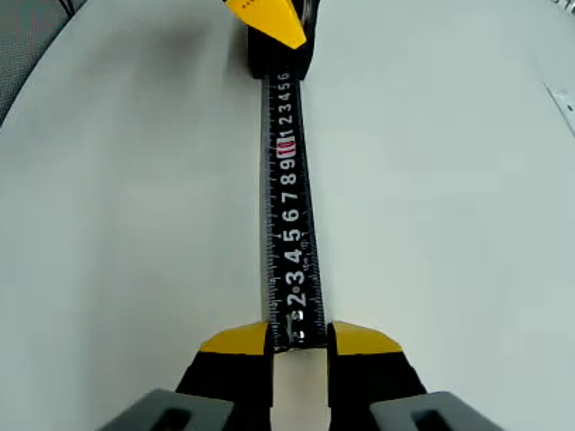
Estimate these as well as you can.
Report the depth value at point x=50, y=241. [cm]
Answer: Estimated at 14.4 centimeters.
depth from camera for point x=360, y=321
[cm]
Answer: The camera is 13.5 centimeters from point x=360, y=321.
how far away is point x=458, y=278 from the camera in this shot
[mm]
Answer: 143 millimeters from the camera.
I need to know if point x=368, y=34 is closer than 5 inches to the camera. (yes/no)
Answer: No.
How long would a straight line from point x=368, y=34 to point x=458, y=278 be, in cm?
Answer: 21.3 centimeters
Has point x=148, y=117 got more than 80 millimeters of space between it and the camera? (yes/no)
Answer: Yes.
